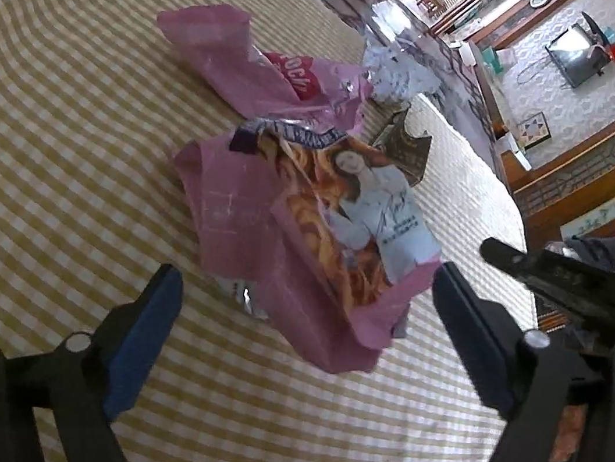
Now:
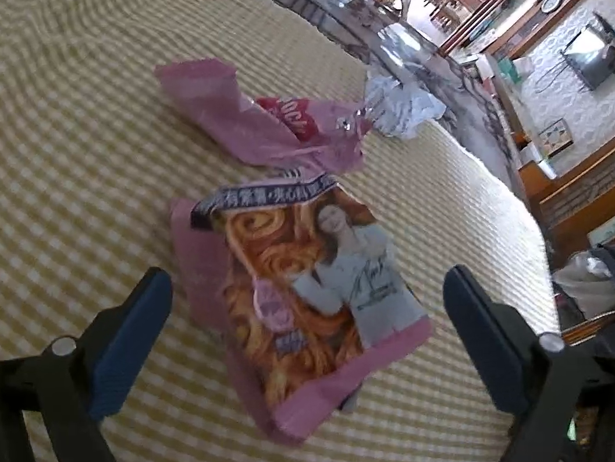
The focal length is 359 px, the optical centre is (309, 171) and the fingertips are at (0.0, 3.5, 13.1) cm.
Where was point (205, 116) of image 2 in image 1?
[210, 65]
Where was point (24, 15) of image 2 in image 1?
out of view
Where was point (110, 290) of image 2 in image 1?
[104, 242]
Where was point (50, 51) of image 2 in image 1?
out of view
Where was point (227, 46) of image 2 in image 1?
[229, 2]
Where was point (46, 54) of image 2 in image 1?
out of view
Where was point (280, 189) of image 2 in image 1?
[302, 131]
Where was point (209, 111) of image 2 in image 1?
[215, 60]
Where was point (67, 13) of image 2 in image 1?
out of view
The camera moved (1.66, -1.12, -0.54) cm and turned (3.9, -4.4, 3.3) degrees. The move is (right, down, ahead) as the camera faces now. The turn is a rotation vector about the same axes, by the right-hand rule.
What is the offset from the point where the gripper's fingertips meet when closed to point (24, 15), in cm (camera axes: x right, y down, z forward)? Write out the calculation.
In image 1: out of view, so can't triangulate
Depth ~ 16.3 cm
Right of the camera ~ -18.8 cm
Down from the camera ~ -10.3 cm
From the fingertips = (right, down, depth) - fingertips = (-18.8, -10.3, 16.3) - (0.0, 3.5, 13.1) = (-18.8, -13.8, 3.2) cm
Between the fingers? no
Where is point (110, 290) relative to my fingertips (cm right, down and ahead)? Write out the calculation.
In image 1: (104, 242)
Lens distortion: too large to triangulate
Depth ~ 14.0 cm
Right of the camera ~ -9.1 cm
Down from the camera ~ 5.5 cm
From the fingertips = (right, down, depth) - fingertips = (-9.1, 5.5, 14.0) - (0.0, 3.5, 13.1) = (-9.1, 2.0, 0.9) cm
Between the fingers? no
